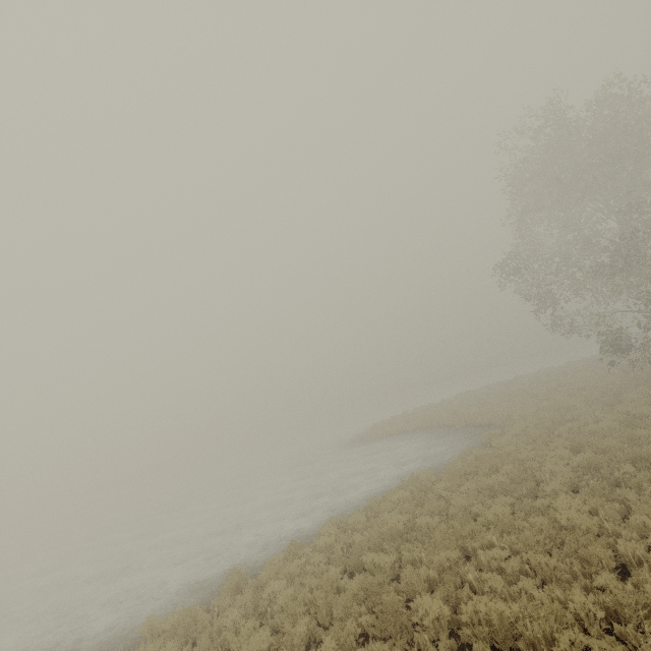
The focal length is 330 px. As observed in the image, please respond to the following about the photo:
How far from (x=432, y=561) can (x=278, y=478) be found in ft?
61.3

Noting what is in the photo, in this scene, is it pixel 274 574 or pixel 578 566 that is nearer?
pixel 578 566

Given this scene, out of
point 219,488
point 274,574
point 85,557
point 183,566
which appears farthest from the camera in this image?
point 219,488

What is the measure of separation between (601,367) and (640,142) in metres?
15.9

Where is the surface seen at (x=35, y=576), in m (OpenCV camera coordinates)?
(-16.07, 13.88, 18.02)

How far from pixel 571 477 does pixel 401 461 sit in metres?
9.93

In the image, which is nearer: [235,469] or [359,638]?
[359,638]

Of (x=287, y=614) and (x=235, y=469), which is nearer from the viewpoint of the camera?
(x=287, y=614)

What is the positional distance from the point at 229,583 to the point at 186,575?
4.50 metres

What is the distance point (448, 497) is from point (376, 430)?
1923cm

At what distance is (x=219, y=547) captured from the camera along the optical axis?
543 inches

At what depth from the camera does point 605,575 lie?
18.2ft

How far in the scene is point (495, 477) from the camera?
10453 mm

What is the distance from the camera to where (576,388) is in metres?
22.1

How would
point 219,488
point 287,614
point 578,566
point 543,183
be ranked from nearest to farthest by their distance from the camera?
point 578,566 < point 287,614 < point 543,183 < point 219,488

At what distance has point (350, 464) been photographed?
21.7 metres

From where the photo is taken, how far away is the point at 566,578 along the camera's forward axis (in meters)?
6.04

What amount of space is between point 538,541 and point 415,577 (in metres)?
2.95

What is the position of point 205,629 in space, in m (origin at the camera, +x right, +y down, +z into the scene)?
(-2.81, 7.14, 7.66)

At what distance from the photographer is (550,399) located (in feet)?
64.3

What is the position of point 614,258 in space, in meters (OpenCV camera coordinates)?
(16.43, -3.78, 18.48)
